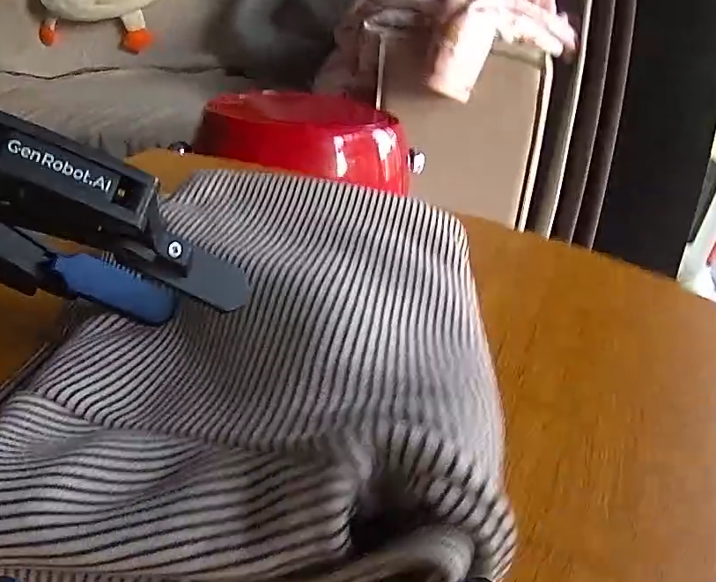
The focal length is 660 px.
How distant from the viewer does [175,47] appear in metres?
1.623

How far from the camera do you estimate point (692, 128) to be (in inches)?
50.69

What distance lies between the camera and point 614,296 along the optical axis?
0.455m

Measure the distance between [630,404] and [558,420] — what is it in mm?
53

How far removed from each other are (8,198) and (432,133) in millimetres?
803

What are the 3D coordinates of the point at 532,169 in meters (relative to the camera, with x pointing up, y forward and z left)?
(0.187, 0.951, -0.261)

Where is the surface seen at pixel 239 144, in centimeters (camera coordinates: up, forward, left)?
(15.5, 67.0, 11.7)

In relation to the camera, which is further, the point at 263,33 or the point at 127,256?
the point at 263,33

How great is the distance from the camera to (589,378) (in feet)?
1.135

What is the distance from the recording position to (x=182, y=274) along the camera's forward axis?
0.742 ft

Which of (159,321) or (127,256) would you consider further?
(159,321)

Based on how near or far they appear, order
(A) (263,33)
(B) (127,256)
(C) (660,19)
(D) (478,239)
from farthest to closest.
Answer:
(A) (263,33), (C) (660,19), (D) (478,239), (B) (127,256)

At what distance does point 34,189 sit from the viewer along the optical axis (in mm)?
180

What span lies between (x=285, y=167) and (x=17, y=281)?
425 millimetres

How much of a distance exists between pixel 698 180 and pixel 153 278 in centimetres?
144.1

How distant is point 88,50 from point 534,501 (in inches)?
72.14

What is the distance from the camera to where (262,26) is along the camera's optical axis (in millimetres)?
1479

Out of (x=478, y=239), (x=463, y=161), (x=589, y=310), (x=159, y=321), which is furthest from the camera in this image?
(x=463, y=161)

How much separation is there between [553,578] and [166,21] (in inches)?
68.01

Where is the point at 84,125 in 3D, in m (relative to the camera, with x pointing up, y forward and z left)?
(0.332, 1.145, 0.497)

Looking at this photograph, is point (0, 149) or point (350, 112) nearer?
point (0, 149)

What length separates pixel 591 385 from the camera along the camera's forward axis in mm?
341

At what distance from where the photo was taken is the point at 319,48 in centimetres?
146.0
